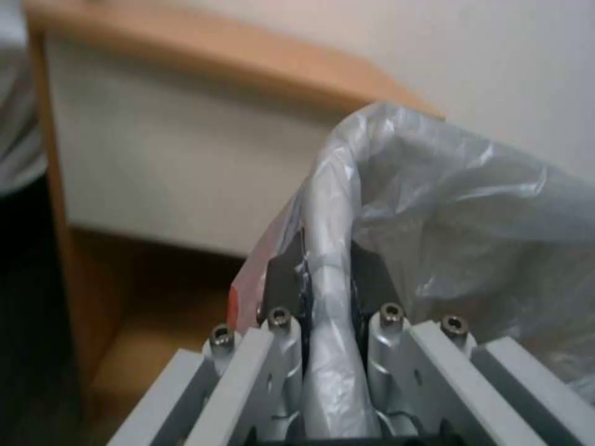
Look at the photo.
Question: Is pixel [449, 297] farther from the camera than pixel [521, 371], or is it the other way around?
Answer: pixel [449, 297]

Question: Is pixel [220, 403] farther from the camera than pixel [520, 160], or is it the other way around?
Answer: pixel [520, 160]

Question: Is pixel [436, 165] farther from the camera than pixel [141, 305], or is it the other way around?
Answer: pixel [141, 305]

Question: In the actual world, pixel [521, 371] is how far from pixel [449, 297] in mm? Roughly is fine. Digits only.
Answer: 133

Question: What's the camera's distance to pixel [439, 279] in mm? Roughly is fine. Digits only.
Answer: 197

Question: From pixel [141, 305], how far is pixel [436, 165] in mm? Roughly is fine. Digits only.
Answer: 537

